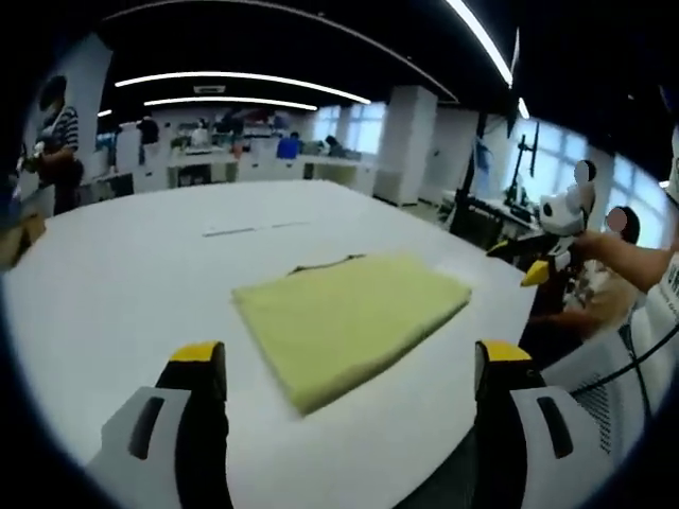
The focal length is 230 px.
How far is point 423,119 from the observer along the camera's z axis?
3.760 m

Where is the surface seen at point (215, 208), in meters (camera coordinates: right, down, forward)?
(-0.426, -0.138, 0.624)

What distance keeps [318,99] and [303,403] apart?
6852 mm

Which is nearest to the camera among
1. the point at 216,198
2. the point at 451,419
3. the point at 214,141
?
the point at 451,419

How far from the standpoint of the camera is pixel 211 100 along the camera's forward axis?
12.632 ft

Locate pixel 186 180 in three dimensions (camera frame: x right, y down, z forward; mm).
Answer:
(-3332, -1446, 3565)

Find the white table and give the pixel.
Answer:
[138,276]

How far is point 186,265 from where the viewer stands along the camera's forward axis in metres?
0.339

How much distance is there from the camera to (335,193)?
3.306ft

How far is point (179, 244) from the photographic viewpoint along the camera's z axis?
400mm

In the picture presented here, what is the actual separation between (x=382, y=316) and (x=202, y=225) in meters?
0.503

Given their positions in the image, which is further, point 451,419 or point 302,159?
point 302,159

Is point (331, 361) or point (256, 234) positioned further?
point (256, 234)

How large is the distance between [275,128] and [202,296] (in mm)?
6150

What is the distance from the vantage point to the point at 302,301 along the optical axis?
318 mm

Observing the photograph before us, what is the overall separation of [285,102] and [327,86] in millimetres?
1315

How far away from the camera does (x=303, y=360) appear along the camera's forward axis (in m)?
0.228

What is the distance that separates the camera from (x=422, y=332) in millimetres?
294
